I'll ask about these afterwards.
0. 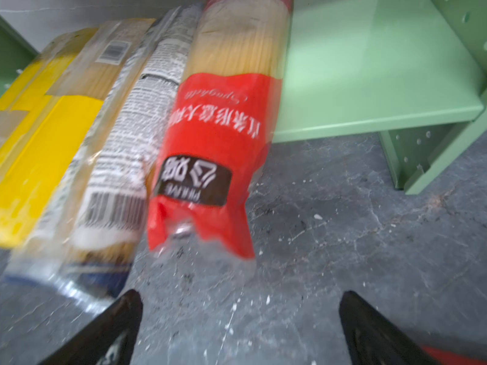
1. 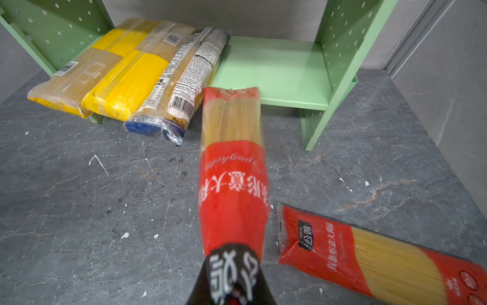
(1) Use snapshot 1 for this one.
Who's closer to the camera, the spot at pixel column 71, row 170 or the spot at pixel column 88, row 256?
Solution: spot at pixel column 88, row 256
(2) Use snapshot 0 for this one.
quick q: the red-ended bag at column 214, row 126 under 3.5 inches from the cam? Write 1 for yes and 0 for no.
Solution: 0
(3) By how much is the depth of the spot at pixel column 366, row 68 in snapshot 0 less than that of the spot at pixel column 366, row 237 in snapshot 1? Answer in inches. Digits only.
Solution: 4.0
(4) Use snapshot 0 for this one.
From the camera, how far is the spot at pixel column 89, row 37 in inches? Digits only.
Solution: 10.2
